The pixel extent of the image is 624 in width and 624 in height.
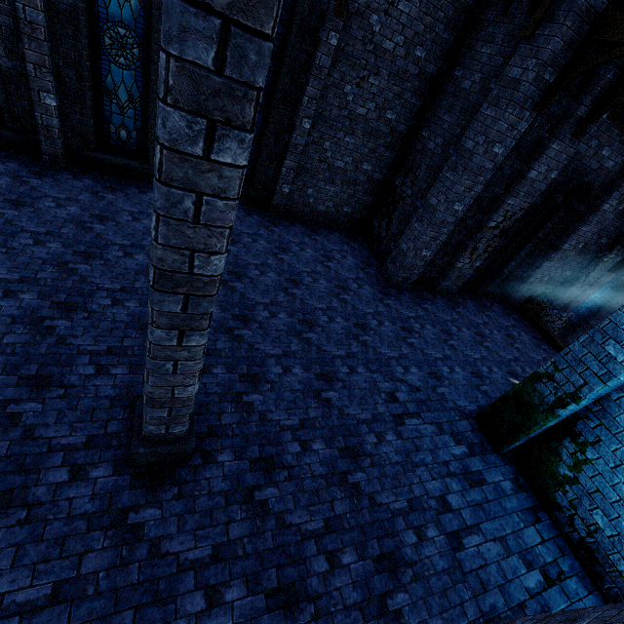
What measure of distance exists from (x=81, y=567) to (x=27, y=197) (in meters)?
7.45

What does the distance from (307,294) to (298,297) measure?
32cm

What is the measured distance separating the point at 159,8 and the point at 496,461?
11906mm

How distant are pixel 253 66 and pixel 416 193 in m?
9.04

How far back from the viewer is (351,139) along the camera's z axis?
31.4 feet

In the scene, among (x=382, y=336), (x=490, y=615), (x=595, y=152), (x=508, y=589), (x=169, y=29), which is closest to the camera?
(x=169, y=29)

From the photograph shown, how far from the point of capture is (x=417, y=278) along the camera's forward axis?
408 inches

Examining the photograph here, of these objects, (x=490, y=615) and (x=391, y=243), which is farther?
(x=391, y=243)

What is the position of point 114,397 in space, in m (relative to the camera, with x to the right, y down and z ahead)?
(-2.86, 1.24, 4.52)

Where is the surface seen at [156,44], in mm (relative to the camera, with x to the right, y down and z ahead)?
(-3534, -6082, 7090)

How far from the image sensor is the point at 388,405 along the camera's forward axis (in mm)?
6332

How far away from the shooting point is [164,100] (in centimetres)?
155

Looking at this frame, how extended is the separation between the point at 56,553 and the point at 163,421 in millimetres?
1598

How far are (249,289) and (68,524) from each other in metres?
5.02

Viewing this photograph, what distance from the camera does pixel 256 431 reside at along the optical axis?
4.93 meters

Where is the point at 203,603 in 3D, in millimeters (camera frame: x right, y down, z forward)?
(-1165, 3119, 3344)

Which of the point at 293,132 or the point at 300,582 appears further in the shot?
the point at 293,132

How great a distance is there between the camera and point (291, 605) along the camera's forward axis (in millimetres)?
3582

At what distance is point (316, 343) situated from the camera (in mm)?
6852

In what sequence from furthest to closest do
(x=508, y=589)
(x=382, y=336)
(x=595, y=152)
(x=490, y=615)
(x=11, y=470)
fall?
(x=595, y=152) → (x=382, y=336) → (x=508, y=589) → (x=490, y=615) → (x=11, y=470)

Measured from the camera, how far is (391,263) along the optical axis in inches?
389

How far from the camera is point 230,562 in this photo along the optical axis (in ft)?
12.0

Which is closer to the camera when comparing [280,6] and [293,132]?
[280,6]
